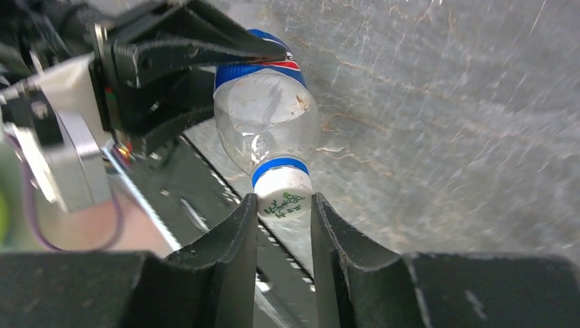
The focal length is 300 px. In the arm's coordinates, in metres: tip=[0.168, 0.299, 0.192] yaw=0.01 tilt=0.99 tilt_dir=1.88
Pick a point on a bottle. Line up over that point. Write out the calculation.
Bottle: at (267, 109)
Spot straight below the gripper: (285, 198)
Gap right in the image ≈ -0.022 m
Gap up in the image ≈ 0.052 m
Image right, in the arm's axes = (cos(yaw), sin(yaw)) = (cos(0.01), sin(0.01)) = (1.000, 0.010)
Image up, in the arm's axes = (-sin(yaw), cos(yaw)) = (-0.010, 1.000)
Move = gap right × image right + gap up × image up = -0.022 × (1.000, 0.010) + 0.052 × (-0.010, 1.000) = (-0.023, 0.052) m
Goal = tip + move = (0.168, 0.299) + (-0.023, 0.052) = (0.145, 0.351) m
Distance to move = √((-0.023)² + 0.052²) = 0.057 m
Lined up before moving (within 0.02 m)? 0.057 ≥ 0.02, so no
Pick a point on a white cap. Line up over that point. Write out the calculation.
White cap: at (282, 188)
Spot straight below the gripper: (285, 198)
Gap right in the image ≈ 0.001 m
Gap up in the image ≈ 0.006 m
Image right, in the arm's axes = (cos(yaw), sin(yaw)) = (cos(0.01), sin(0.01)) = (1.000, 0.010)
Image up, in the arm's axes = (-sin(yaw), cos(yaw)) = (-0.010, 1.000)
Move = gap right × image right + gap up × image up = 0.001 × (1.000, 0.010) + 0.006 × (-0.010, 1.000) = (0.001, 0.006) m
Goal = tip + move = (0.168, 0.299) + (0.001, 0.006) = (0.169, 0.305) m
Distance to move = √(0.001² + 0.006²) = 0.006 m
Lined up before moving (within 0.02 m)? 0.006 < 0.02, so yes
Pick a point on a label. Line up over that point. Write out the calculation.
Label: at (228, 72)
Spot straight below the gripper: (285, 198)
Gap right in the image ≈ -0.059 m
Gap up in the image ≈ 0.084 m
Image right, in the arm's axes = (cos(yaw), sin(yaw)) = (cos(0.01), sin(0.01)) = (1.000, 0.010)
Image up, in the arm's axes = (-sin(yaw), cos(yaw)) = (-0.010, 1.000)
Move = gap right × image right + gap up × image up = -0.059 × (1.000, 0.010) + 0.084 × (-0.010, 1.000) = (-0.060, 0.083) m
Goal = tip + move = (0.168, 0.299) + (-0.060, 0.083) = (0.108, 0.382) m
Distance to move = √((-0.060)² + 0.083²) = 0.102 m
Lined up before moving (within 0.02 m)? 0.102 ≥ 0.02, so no
